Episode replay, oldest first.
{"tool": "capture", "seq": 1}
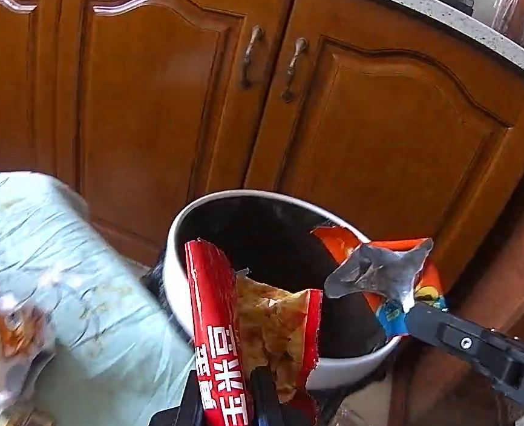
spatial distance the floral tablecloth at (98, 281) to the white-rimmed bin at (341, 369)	18 centimetres.
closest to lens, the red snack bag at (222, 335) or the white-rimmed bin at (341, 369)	The red snack bag.
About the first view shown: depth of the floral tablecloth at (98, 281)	25 centimetres.
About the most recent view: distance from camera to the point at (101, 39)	62 centimetres.
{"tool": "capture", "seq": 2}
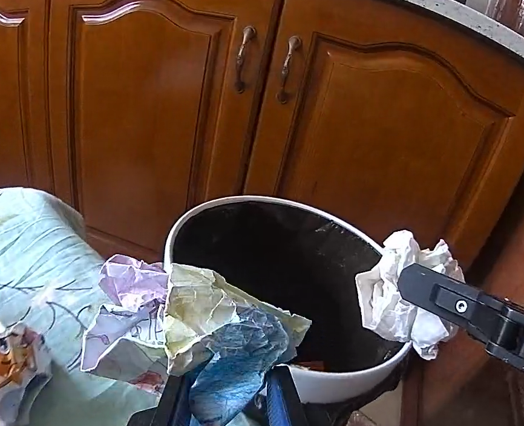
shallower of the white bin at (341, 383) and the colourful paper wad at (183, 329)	The colourful paper wad.
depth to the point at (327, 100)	57 centimetres.
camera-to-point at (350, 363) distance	33 centimetres.
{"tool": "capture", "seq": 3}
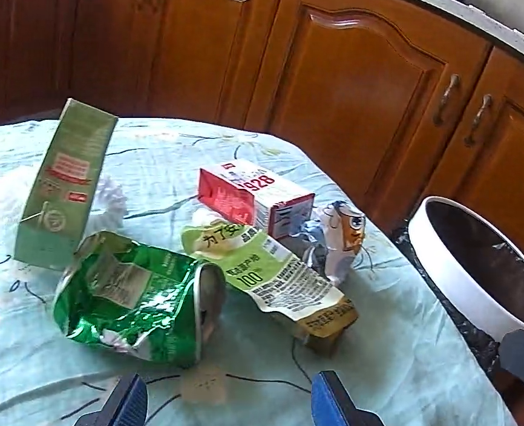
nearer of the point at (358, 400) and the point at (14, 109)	The point at (358, 400).
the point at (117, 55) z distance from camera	113 centimetres.
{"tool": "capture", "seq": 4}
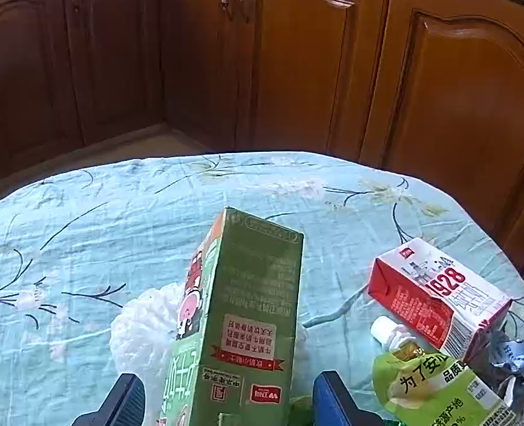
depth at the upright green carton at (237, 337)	11 centimetres.
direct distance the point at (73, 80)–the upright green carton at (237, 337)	133 centimetres.
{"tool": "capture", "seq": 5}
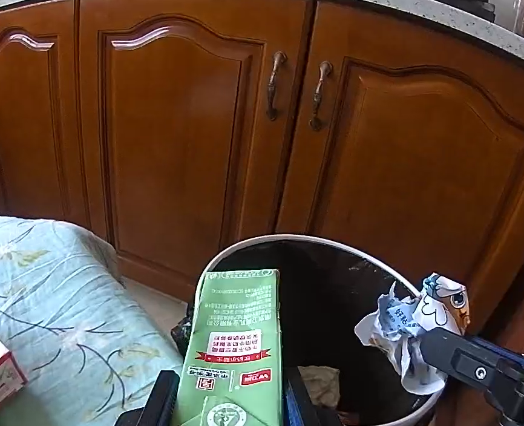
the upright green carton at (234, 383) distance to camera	10 centimetres.
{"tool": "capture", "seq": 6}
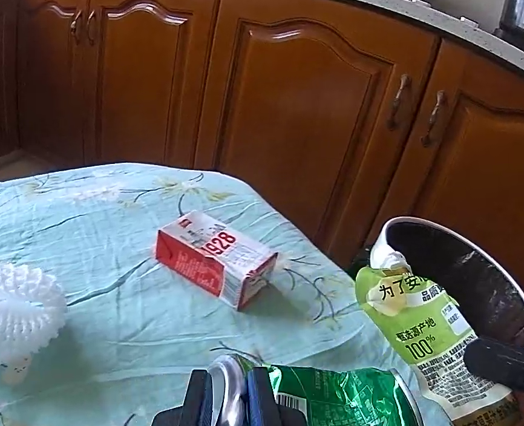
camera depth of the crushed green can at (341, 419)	11 centimetres.
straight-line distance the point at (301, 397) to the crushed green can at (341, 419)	2 centimetres.
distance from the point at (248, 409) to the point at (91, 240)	25 centimetres.
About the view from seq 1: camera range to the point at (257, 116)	62 centimetres.
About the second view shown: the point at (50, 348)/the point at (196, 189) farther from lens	The point at (196, 189).
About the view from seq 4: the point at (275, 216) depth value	30 centimetres.
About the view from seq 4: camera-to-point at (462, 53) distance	58 centimetres.
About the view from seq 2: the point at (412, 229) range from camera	62 centimetres.
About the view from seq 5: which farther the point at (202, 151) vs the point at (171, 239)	The point at (171, 239).
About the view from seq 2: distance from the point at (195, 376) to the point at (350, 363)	27 centimetres.
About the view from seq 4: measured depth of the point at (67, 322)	19 centimetres.
